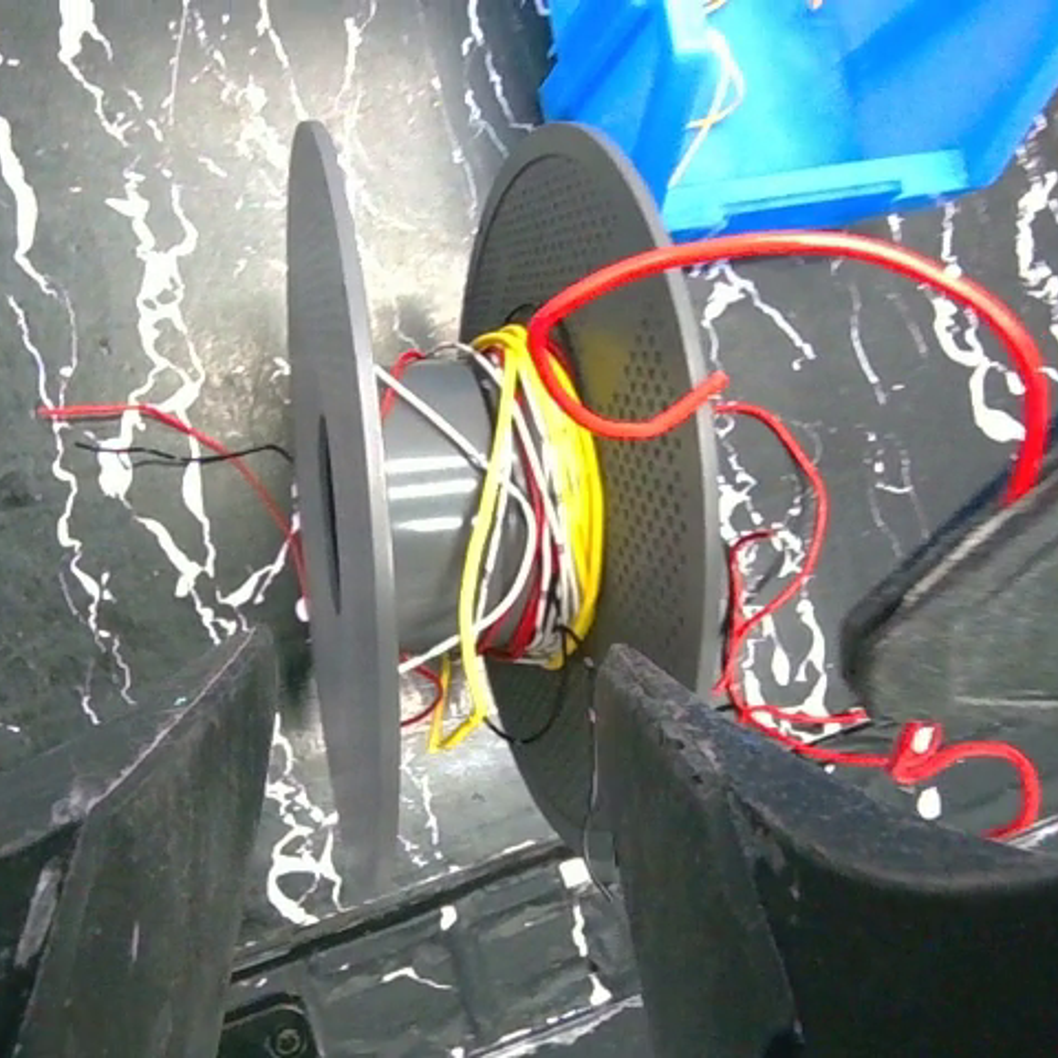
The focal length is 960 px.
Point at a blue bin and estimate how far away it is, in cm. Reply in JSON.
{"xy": [878, 98], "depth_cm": 38.6}
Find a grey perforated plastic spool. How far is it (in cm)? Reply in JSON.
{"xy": [567, 219], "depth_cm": 24.8}
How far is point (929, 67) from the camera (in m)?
0.359
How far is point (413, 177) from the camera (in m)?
0.366
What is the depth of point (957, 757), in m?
0.416
